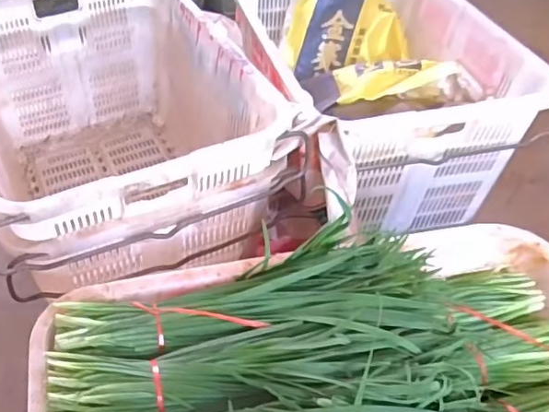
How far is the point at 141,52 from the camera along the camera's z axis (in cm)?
124.7

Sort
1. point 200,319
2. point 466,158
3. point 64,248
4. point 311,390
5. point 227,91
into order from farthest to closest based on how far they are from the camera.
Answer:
point 466,158
point 227,91
point 64,248
point 200,319
point 311,390

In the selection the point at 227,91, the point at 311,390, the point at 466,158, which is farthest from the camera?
the point at 466,158

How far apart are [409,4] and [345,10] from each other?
0.472ft

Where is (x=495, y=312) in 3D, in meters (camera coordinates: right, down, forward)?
(0.270, 0.136, 0.738)

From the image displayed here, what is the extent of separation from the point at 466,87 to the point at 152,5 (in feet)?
2.171

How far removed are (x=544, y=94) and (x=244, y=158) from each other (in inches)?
21.12

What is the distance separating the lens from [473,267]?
0.781 metres

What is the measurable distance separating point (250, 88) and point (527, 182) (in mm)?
789

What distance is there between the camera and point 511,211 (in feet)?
4.220

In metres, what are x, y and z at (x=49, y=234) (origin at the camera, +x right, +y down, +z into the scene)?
(-0.311, 0.039, 0.700)

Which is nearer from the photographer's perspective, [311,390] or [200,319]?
[311,390]

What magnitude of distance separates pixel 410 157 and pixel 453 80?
0.775 feet

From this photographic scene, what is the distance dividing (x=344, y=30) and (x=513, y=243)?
2.448ft

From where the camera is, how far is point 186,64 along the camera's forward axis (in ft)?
3.623

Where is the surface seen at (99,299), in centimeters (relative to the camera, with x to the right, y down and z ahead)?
(-21.9, 11.7, 64.5)

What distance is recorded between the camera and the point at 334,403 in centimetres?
54.8

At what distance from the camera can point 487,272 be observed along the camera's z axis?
0.782m

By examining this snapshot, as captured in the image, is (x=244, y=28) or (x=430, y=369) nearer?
(x=430, y=369)

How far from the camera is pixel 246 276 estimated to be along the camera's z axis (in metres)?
0.691

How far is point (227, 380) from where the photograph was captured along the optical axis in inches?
22.42

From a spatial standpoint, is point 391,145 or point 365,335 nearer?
point 365,335

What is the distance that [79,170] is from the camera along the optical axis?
1166mm
